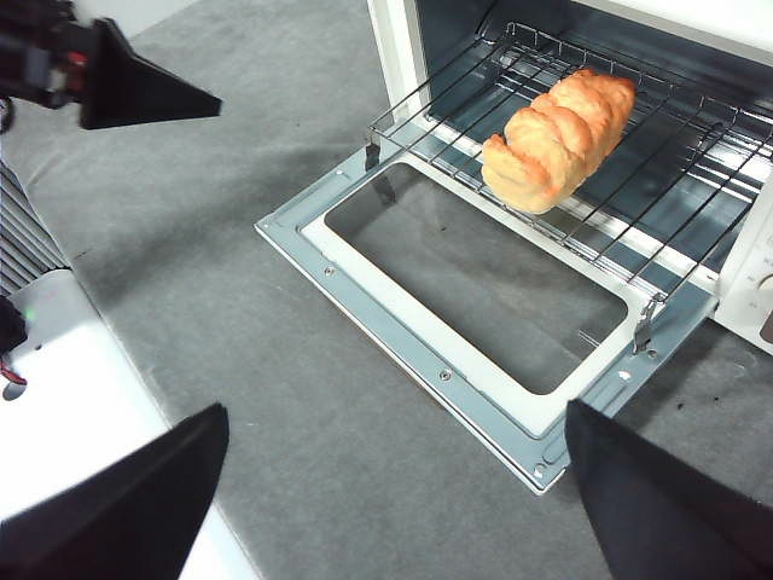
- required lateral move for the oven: right
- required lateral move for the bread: right
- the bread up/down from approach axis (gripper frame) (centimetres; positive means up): 3.7
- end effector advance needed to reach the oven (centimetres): 26.1
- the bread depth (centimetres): 31.9
